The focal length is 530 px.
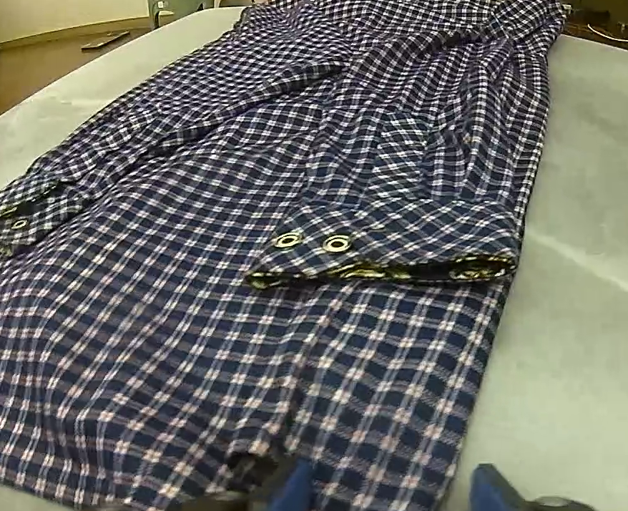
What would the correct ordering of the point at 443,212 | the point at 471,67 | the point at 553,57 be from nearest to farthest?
the point at 443,212 → the point at 471,67 → the point at 553,57

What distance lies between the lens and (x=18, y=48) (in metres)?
3.697

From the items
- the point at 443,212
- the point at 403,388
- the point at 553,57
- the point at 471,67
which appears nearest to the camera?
the point at 403,388

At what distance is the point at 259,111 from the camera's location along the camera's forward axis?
1.165ft

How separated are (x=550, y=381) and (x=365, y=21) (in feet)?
1.415

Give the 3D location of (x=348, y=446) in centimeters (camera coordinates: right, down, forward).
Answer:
(1.0, 6.0, 16.0)

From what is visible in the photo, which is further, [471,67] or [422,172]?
[471,67]

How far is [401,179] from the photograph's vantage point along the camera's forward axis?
269 millimetres

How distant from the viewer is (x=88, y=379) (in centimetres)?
19.3

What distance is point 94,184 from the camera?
12.70 inches

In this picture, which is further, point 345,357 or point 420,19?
point 420,19

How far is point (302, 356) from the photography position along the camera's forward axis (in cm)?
18.8

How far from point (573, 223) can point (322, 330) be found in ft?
0.479

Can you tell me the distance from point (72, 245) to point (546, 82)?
1.119 feet

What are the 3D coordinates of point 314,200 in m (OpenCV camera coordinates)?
(0.000, -0.028, 0.266)

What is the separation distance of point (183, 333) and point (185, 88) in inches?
10.99

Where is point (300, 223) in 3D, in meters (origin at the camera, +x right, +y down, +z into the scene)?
(-0.006, -0.014, 0.241)

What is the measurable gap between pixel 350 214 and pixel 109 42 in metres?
3.122

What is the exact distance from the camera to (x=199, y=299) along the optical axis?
22.8cm

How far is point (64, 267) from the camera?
0.802 ft

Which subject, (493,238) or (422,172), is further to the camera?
(422,172)

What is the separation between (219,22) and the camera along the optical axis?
2.308 ft

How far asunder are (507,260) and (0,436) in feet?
0.722
